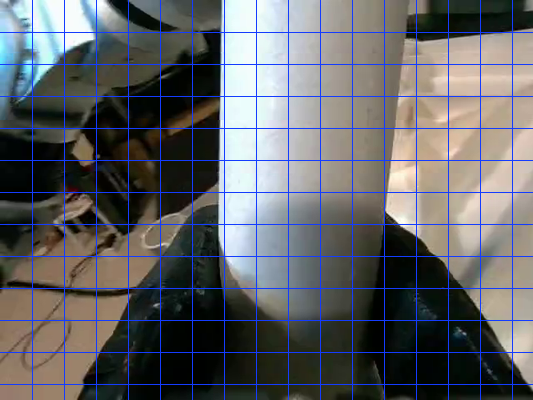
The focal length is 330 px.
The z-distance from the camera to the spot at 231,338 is 3 in.
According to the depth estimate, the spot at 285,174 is 3 in from the camera.
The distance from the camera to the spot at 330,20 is 2 in.
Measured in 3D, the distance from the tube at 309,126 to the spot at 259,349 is 2 in.
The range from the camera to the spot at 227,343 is 3 in.
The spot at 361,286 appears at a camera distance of 3 in.
